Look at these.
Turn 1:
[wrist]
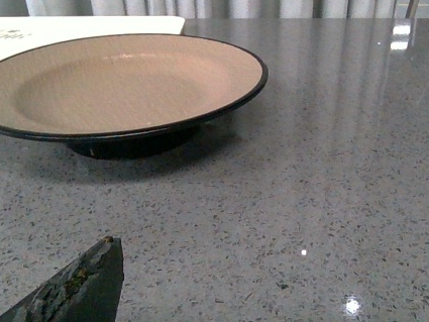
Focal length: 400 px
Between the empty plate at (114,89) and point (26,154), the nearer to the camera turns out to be point (26,154).
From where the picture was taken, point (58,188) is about 10.7 inches away.
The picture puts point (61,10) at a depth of 28.9 inches.
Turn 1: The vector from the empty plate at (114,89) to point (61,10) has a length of 17.8 inches.
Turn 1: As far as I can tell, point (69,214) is 9.7 inches from the camera.
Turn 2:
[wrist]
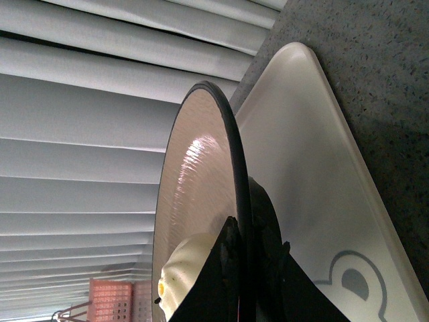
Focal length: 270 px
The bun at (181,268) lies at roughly 5.8 inches from the camera.
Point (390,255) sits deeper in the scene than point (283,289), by 2.2 inches.
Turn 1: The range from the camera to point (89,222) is 9.4 inches.
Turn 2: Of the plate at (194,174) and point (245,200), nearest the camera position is point (245,200).
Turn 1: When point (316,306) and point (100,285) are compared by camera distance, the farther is point (316,306).
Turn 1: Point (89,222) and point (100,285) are 6.1 inches apart.
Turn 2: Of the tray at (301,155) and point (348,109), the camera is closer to point (348,109).
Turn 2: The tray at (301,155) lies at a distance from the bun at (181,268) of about 4.3 inches.
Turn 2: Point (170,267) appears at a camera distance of 6.1 inches.
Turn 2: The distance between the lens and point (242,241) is 3.2 inches.
